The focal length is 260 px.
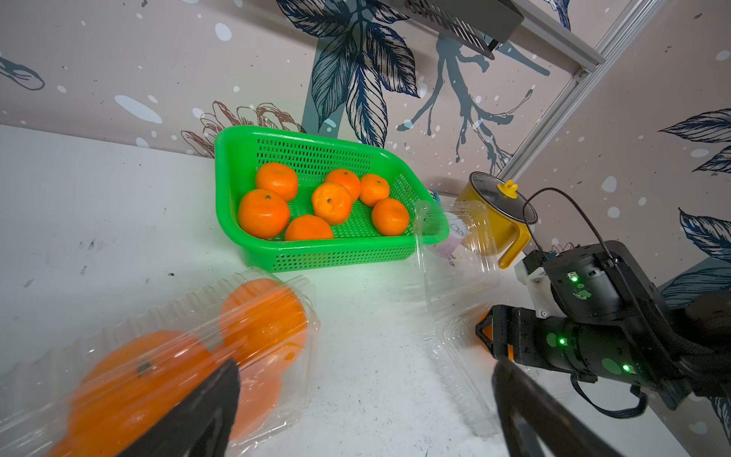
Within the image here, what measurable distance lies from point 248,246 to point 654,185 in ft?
2.51

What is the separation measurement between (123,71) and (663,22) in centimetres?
103.6

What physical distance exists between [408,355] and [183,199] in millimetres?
416

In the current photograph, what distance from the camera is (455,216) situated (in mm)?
578

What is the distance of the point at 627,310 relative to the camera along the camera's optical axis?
232 mm

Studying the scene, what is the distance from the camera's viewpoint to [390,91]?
571 millimetres

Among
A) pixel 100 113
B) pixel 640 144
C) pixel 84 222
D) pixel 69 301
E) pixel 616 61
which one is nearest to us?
pixel 69 301

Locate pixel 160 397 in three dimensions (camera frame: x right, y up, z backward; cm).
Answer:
(-11.7, -9.4, -14.8)

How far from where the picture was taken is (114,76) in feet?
1.36

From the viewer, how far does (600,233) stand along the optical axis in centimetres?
60.4

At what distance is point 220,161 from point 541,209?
0.81 meters

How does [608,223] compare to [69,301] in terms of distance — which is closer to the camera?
[69,301]

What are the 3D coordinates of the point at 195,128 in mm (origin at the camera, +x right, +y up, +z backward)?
(-326, 172, -499)

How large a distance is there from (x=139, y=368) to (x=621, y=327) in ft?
1.25

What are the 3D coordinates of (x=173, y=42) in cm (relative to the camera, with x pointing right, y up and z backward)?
(-30.6, 27.2, -41.0)

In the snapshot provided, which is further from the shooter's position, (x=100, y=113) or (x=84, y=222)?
(x=100, y=113)

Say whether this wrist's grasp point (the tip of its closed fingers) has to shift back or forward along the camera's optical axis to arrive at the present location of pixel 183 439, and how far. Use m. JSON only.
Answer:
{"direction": "back", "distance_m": 0.028}

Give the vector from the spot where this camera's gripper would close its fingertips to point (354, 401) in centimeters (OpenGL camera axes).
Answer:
(-1.1, -14.7, -20.8)

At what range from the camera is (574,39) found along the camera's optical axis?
1.792 feet

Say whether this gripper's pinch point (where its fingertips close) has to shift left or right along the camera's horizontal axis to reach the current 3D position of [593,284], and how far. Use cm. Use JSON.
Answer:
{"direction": "right", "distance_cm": 21.8}

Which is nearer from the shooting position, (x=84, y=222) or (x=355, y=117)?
(x=84, y=222)

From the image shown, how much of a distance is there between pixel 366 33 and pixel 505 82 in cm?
37.4

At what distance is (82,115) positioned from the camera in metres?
0.43

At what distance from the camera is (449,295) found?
0.49m

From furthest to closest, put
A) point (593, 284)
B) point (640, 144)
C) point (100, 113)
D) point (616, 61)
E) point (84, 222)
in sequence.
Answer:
1. point (616, 61)
2. point (640, 144)
3. point (100, 113)
4. point (84, 222)
5. point (593, 284)

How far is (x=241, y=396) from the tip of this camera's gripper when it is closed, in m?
0.15

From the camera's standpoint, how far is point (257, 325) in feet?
0.62
